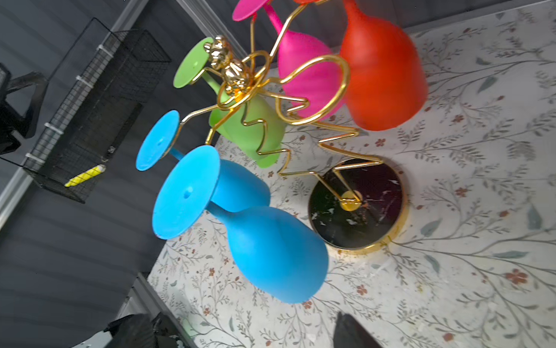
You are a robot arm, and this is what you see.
Query: Report the depth value at the surface at (446, 96).
A. 72.5 cm
B. 184.3 cm
C. 45.5 cm
D. 115.6 cm
Result: C
Query: How much is the distance from the surface at (373, 113) to the surface at (369, 305)?
A. 24.3 cm
B. 6.4 cm
C. 12.5 cm
Result: A
Query: What distance is the surface at (369, 305) from the camera at?
A. 19.6 cm
B. 69.1 cm
C. 36.8 cm
D. 10.5 cm
Result: C
